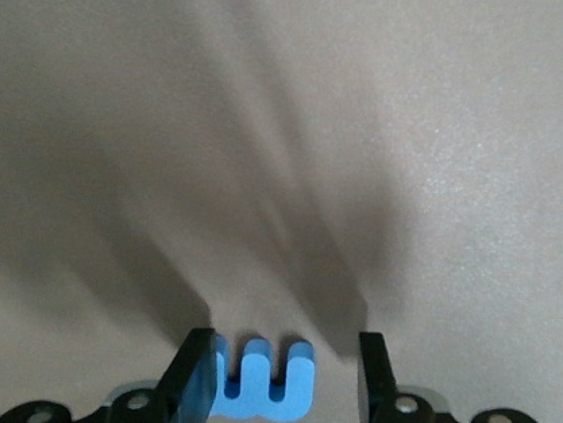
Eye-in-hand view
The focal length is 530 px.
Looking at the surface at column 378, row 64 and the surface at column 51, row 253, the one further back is the surface at column 51, row 253.
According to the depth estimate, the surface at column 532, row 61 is 13.1cm from the camera.
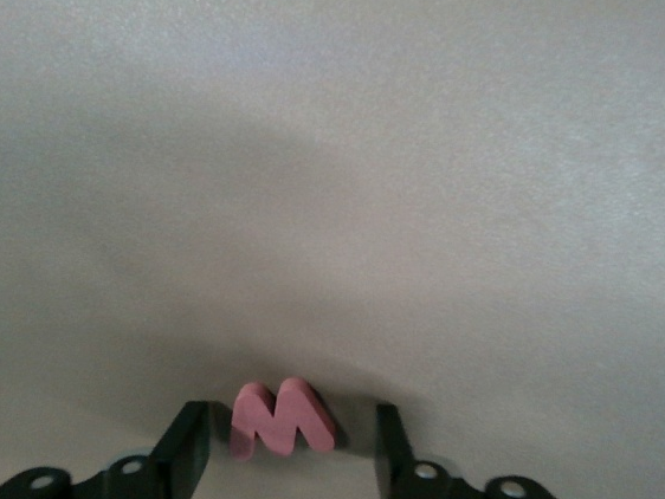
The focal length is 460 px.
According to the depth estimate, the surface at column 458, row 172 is 13.4cm from the camera.
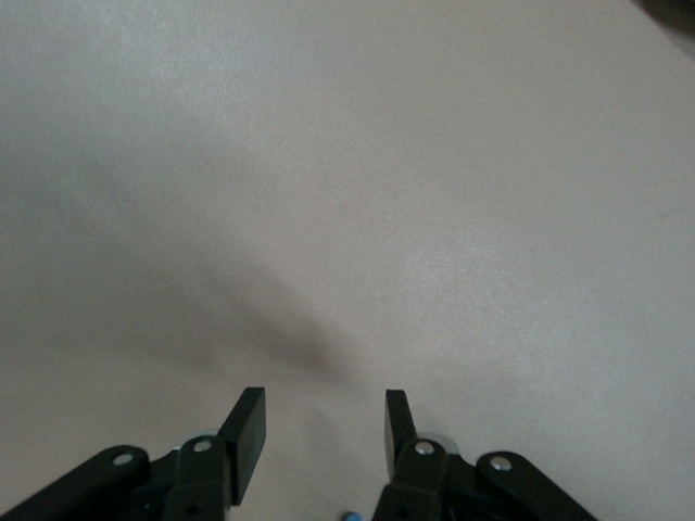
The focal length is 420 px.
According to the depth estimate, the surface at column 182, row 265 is 19.0cm from the camera.
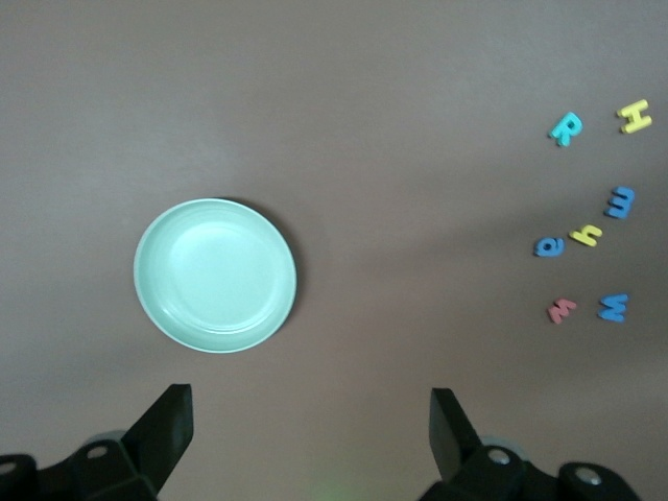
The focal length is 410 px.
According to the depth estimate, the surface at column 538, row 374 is 56.9cm from the camera.
